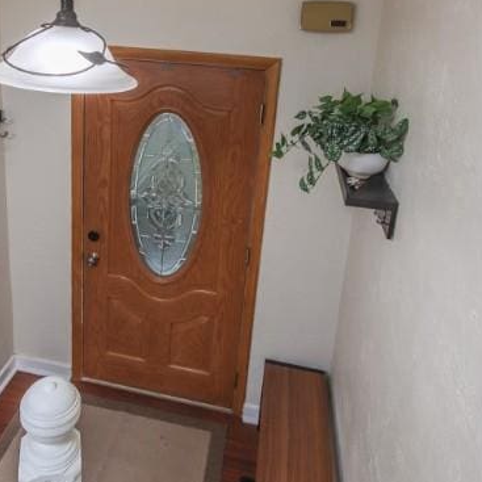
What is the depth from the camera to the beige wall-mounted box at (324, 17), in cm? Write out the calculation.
Opposite edges: (299, 17), (355, 17)
Real span across the view ~ 23.9 cm
Span in the image = 355 - 299 = 56 px
Focal length ~ 590 px
Depth = focal length * real span / span in the image = 590 * 23.9 / 56 = 251.8 cm
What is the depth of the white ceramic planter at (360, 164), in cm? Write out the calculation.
Opposite edges: (337, 163), (388, 165)
Real span across the view ~ 16.7 cm
Span in the image = sqrt((388 - 337)**2 + (165 - 163)**2) = 51 px
Depth = focal length * real span / span in the image = 590 * 16.7 / 51 = 193.2 cm
